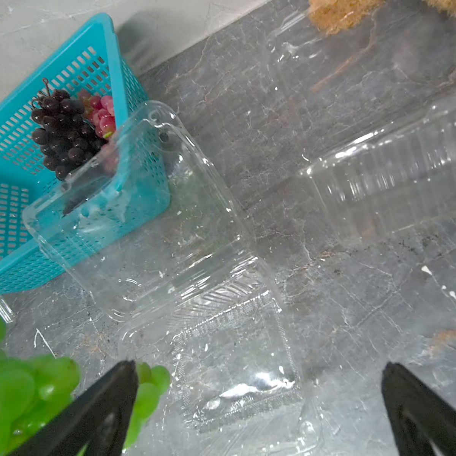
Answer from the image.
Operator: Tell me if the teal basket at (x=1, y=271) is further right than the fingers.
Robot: no
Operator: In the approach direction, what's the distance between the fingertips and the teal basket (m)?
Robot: 0.160
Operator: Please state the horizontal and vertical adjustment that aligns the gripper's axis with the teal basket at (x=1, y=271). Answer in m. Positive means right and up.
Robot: [-0.282, -0.073]
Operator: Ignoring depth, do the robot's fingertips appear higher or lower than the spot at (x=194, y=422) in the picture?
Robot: higher
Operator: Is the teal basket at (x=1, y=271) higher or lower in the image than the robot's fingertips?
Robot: higher
